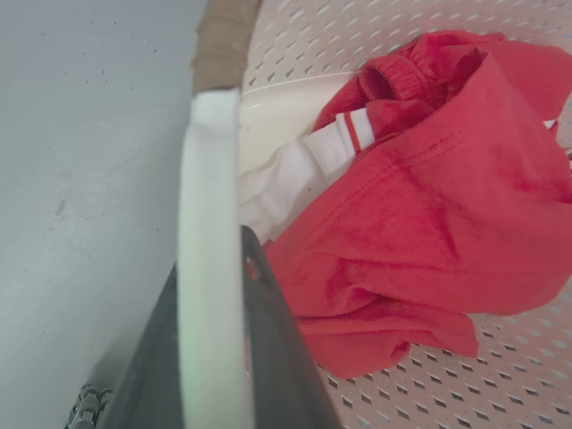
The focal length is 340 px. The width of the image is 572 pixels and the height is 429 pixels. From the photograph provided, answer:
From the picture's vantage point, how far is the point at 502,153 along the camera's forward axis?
203 millimetres

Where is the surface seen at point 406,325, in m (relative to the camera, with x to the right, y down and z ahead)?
(0.079, 0.074, 0.240)

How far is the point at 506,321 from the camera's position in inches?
11.33

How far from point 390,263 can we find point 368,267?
1.3cm

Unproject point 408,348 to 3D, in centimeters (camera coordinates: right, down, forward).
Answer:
(8.7, 9.7, 26.0)

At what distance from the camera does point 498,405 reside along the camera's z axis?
0.240m

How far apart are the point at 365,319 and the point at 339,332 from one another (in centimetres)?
1.9

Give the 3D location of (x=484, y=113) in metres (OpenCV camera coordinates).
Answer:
(0.103, -0.053, 0.193)

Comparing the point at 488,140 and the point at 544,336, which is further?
the point at 544,336

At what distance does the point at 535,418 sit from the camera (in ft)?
0.755

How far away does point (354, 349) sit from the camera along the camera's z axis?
0.240 m

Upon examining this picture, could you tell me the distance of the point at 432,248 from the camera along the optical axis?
0.739 feet

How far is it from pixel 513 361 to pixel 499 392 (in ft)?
0.097

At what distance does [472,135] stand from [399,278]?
0.094m

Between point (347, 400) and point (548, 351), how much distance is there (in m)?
0.151

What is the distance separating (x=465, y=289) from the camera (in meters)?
0.236

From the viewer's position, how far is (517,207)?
8.32 inches

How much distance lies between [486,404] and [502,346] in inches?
1.98

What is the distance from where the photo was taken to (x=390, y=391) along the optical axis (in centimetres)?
24.6
